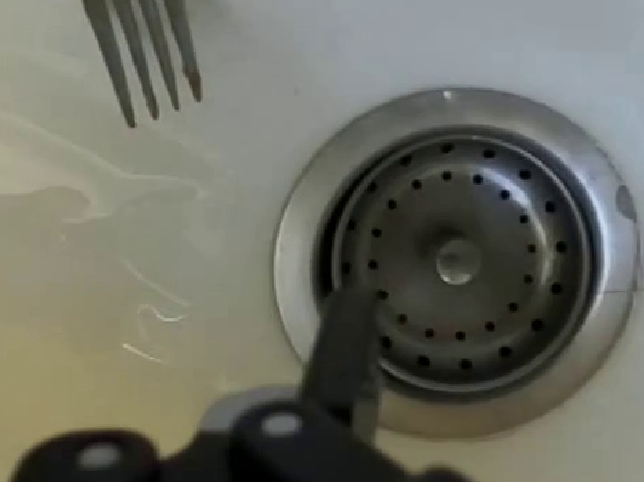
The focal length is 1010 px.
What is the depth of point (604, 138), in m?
0.298
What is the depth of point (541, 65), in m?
0.289
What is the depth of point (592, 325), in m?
0.317
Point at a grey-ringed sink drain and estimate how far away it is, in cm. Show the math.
Position in the image: (457, 212)
Endpoints: (325, 145), (594, 370)
Apparent size = √((594 - 325)² + (370 - 145)²) = 351 px
Physical size ≈ 11.0 cm
Depth = focal length · physical size / apparent size = 1010 · 11.0 / 351 = 31.7 cm
